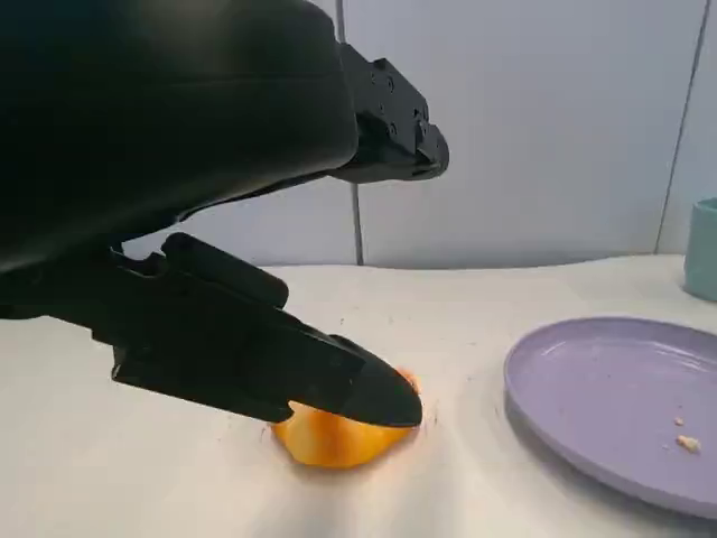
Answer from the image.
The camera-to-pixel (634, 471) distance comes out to 26 cm.
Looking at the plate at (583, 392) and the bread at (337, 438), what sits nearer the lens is the bread.
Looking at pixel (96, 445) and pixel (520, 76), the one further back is pixel (520, 76).
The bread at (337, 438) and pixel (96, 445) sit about 19 cm from each other.
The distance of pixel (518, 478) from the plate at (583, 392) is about 10 cm.
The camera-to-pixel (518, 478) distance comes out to 27 cm.
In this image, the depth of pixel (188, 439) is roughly 32 cm.
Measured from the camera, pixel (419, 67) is 51 cm away.
